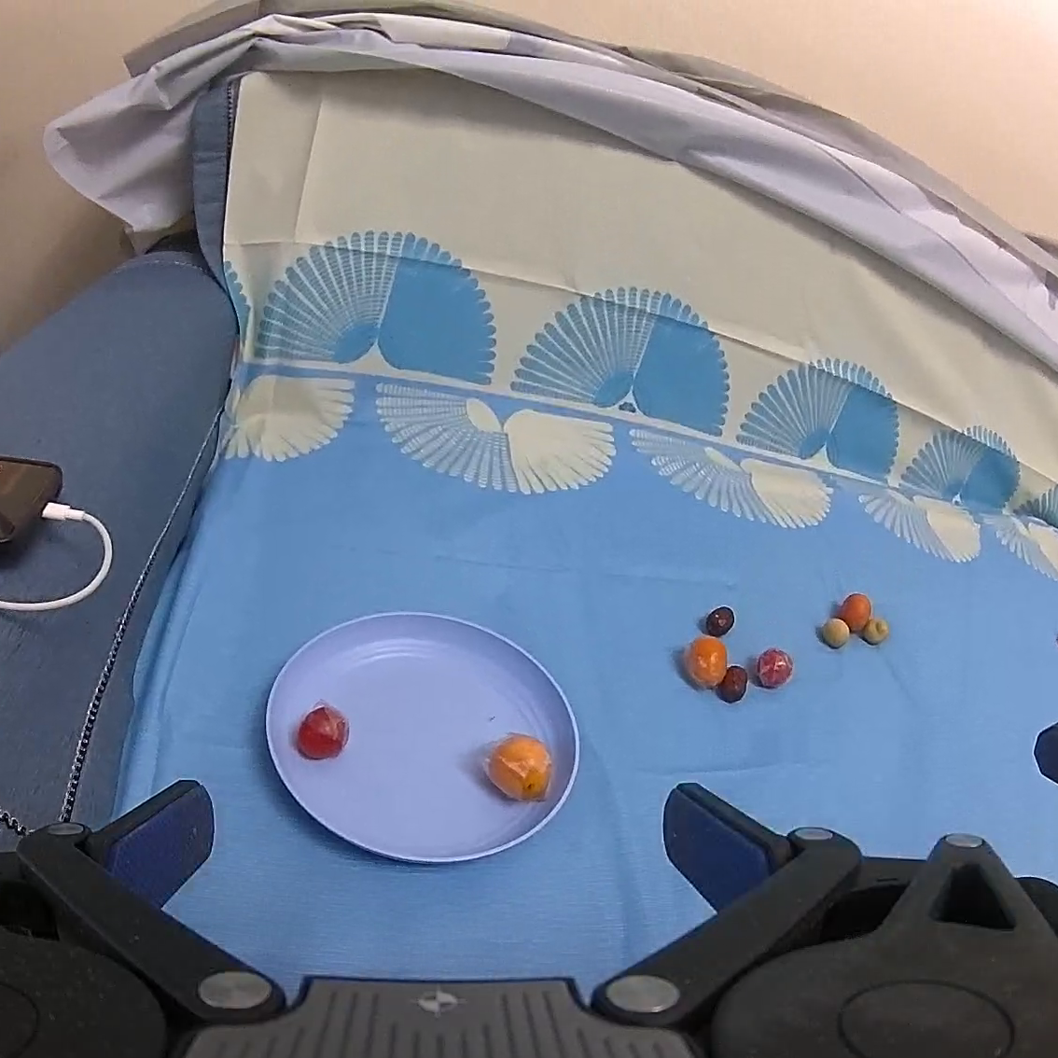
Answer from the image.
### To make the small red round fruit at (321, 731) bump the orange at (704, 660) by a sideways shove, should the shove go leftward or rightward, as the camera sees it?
Rightward

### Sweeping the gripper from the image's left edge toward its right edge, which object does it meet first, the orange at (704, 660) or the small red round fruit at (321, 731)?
The small red round fruit

